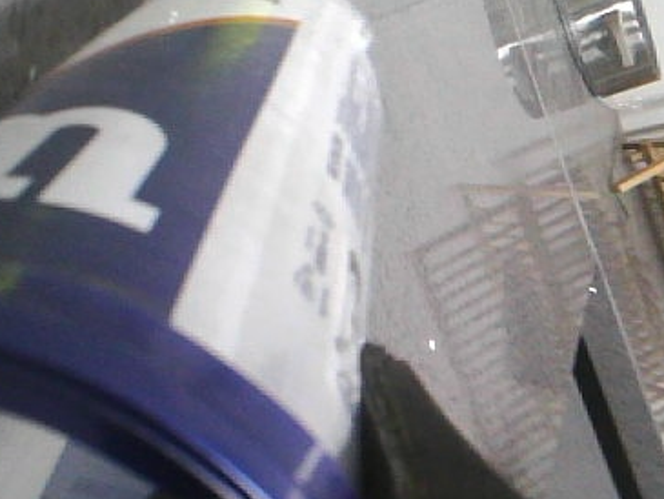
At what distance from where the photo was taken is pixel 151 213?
10.4 cm

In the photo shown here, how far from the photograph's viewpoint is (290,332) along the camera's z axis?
0.344ft

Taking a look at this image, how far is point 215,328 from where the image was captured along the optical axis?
94 millimetres

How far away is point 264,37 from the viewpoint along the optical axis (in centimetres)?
17.7

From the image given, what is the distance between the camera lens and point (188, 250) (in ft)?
0.334

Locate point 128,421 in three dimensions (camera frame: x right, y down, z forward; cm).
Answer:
(-1.8, 1.5, 8.1)

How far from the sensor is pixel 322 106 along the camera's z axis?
16.6 centimetres

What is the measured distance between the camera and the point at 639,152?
3.722ft

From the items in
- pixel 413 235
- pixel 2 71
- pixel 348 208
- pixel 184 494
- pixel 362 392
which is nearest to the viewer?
pixel 184 494

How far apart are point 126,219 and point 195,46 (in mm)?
67

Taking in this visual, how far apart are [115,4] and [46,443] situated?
0.163 m

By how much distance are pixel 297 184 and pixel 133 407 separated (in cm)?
5.9

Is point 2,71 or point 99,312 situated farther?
point 2,71

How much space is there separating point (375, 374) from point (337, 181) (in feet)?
0.139

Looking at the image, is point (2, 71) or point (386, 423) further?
point (2, 71)

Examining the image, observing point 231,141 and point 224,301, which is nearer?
point 224,301

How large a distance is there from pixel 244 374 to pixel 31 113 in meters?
0.056

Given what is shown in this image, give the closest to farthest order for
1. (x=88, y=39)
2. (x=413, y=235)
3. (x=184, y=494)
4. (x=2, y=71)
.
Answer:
(x=184, y=494)
(x=2, y=71)
(x=88, y=39)
(x=413, y=235)

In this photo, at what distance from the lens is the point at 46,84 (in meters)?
0.139

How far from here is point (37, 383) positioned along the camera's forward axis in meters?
0.080

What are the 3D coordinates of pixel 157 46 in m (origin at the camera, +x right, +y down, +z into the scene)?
(-0.031, -0.036, 0.155)

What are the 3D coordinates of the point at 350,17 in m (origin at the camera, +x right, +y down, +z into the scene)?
(0.005, -0.061, 0.232)
